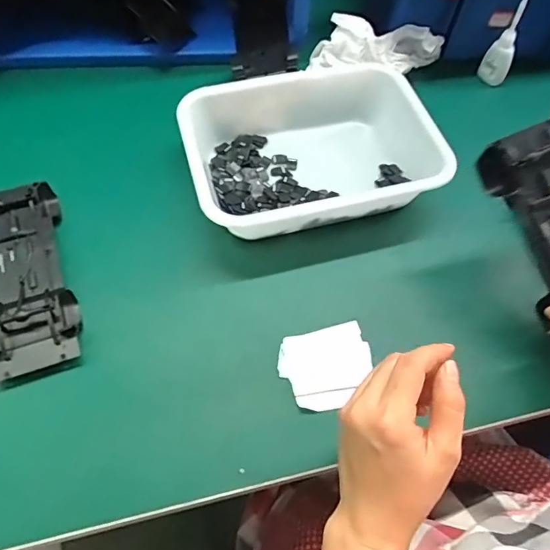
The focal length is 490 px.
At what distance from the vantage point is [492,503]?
1.530ft

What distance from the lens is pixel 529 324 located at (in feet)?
1.496

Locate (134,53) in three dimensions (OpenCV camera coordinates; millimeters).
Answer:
(-173, -272, 602)

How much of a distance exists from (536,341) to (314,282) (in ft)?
0.684

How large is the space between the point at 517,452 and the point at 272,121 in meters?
0.439

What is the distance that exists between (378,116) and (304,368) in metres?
0.294

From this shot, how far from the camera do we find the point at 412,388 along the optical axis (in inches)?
11.72

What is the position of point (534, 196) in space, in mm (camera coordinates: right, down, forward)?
(210, -64, 396)

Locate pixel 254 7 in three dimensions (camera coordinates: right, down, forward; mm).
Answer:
(-29, -373, 680)

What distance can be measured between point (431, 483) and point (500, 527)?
0.107 metres

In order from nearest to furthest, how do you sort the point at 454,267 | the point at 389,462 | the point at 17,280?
the point at 389,462
the point at 17,280
the point at 454,267

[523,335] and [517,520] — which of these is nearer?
[517,520]

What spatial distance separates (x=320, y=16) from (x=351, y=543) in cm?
63.5

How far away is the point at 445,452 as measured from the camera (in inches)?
11.61

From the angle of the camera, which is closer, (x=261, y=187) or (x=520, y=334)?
(x=520, y=334)

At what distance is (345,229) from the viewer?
0.504 meters

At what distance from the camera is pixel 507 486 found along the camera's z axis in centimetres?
49.1

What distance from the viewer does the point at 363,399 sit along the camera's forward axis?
1.022 ft

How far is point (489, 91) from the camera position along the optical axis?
2.084 feet

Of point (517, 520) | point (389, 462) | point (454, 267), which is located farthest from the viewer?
point (454, 267)

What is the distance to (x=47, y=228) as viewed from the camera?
471 mm

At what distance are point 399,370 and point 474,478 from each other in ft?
0.886

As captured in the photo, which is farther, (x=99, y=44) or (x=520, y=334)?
(x=99, y=44)
